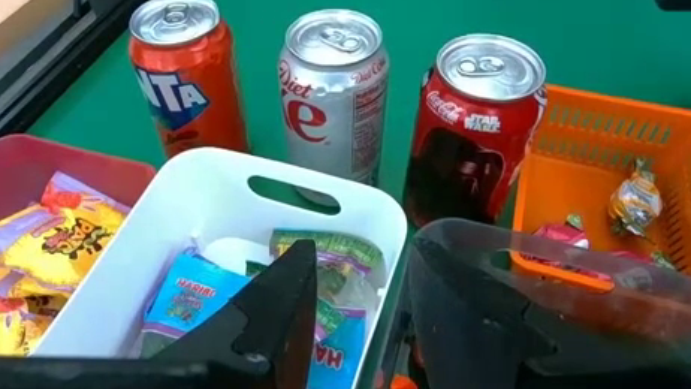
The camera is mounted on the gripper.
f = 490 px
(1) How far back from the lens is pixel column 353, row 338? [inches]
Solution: Approximately 10.2 in.
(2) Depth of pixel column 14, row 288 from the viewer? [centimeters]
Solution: Estimated at 26.1 cm.
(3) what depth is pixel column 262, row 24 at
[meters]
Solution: 0.492 m or so.
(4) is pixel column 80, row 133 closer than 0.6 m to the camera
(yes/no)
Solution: Yes
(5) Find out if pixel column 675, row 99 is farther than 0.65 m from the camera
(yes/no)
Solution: No
